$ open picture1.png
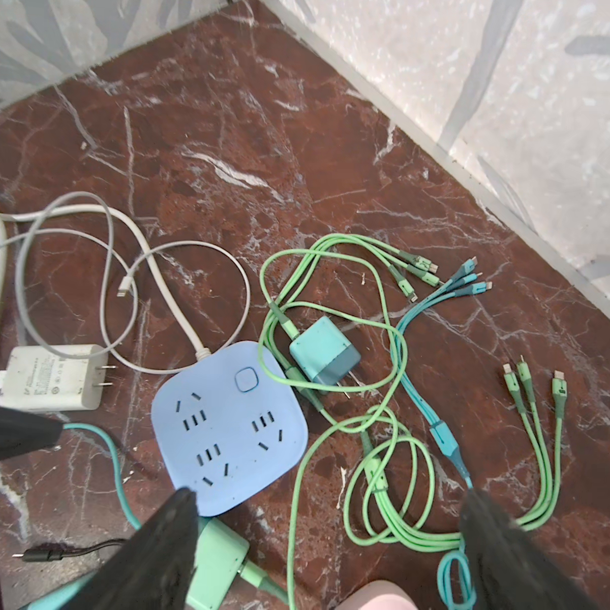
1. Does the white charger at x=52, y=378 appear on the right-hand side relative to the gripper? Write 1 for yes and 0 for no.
0
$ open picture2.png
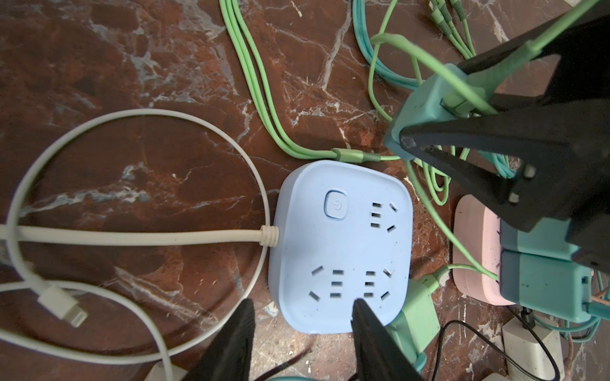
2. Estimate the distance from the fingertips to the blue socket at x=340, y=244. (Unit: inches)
1.9
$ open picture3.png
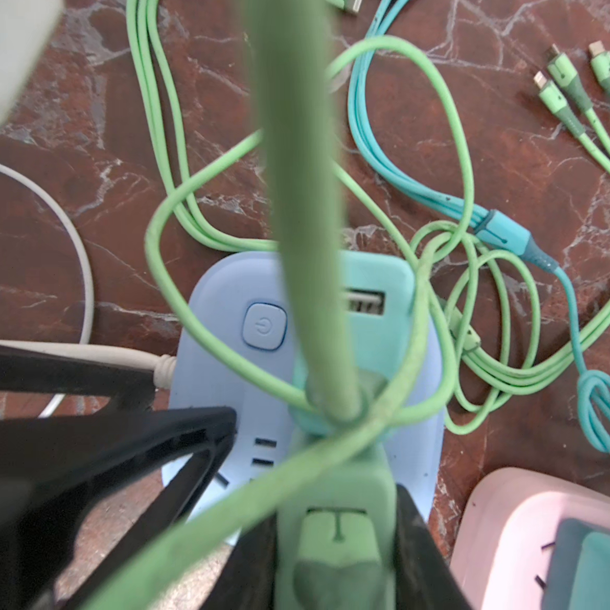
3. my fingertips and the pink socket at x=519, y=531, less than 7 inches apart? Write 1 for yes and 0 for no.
1
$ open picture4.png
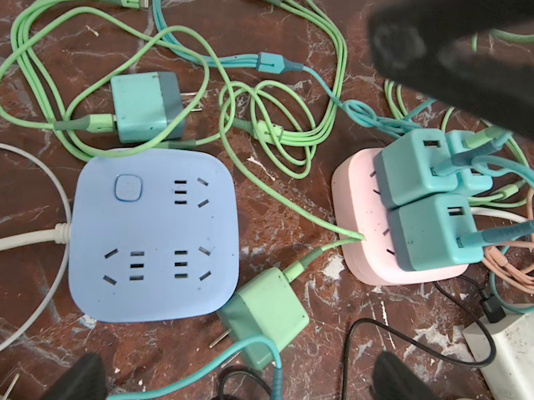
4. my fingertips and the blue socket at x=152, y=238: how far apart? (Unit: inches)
4.5
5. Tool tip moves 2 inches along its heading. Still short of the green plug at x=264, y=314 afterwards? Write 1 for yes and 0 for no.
1
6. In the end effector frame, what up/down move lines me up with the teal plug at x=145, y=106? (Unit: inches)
up 1.3
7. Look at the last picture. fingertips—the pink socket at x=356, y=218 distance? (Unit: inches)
6.6
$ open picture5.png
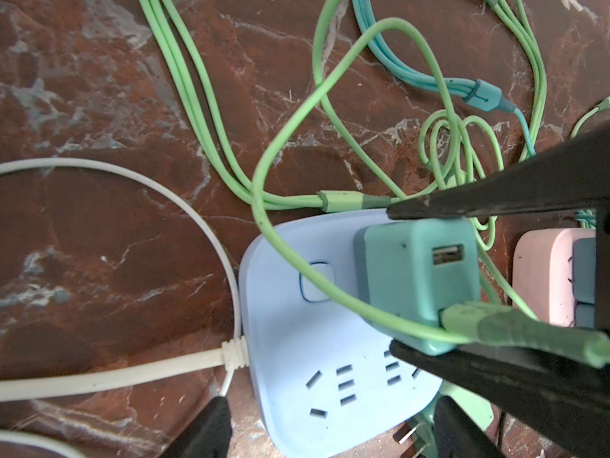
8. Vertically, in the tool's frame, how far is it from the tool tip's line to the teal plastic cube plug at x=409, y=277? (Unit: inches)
up 1.5
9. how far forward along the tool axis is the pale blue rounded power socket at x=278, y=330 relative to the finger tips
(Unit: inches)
1.2
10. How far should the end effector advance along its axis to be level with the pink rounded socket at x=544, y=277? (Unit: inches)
4.1
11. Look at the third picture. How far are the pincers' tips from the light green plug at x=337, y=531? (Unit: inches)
1.1
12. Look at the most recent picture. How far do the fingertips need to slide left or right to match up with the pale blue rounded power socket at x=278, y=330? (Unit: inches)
left 0.8
